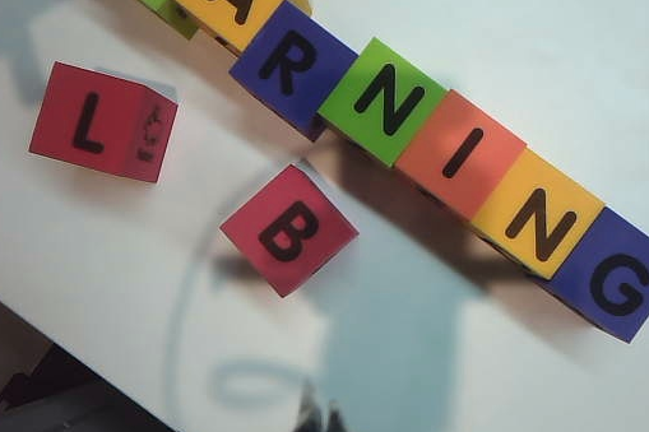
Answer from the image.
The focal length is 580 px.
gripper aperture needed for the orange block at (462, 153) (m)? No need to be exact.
0.05 m.
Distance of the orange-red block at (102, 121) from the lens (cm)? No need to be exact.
31 cm.
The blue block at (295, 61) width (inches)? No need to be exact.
2 in.
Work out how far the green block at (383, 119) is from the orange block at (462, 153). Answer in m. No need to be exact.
0.05 m.
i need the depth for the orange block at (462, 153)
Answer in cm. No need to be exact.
30 cm.
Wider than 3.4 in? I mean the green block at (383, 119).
No.
